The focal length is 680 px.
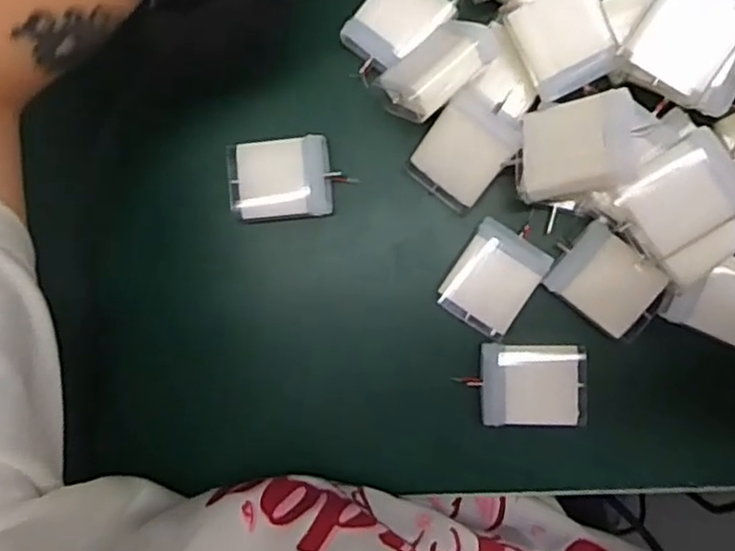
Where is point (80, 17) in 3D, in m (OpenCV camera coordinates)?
(-0.105, -0.095, 0.251)

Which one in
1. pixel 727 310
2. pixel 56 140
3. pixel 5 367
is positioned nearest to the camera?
pixel 5 367

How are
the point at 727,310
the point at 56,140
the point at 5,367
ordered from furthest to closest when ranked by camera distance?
the point at 727,310, the point at 56,140, the point at 5,367

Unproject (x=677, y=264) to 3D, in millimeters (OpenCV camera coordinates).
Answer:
(145, -5, 321)

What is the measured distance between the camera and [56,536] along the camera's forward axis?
0.795 feet

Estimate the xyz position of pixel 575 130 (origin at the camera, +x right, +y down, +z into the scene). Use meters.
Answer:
(0.093, -0.065, 0.307)

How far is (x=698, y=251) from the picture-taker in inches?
12.50

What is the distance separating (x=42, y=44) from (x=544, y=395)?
269mm

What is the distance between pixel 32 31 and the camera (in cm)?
24.3

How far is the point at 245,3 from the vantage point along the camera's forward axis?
11.42 inches

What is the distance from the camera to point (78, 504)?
258 mm

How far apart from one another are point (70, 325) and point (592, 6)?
0.948 ft

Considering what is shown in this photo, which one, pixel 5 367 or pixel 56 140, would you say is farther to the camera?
pixel 56 140

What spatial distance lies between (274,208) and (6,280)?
5.83 inches

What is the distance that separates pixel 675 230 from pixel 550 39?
0.106 metres

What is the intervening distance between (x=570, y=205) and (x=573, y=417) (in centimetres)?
10.7

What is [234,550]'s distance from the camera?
269 millimetres

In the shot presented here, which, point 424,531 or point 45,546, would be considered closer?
point 45,546

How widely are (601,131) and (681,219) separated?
0.171ft

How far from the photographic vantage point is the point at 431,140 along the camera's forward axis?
0.341 m

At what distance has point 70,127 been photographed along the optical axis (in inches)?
12.01

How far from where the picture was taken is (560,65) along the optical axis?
32.6 cm

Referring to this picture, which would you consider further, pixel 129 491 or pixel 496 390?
pixel 496 390
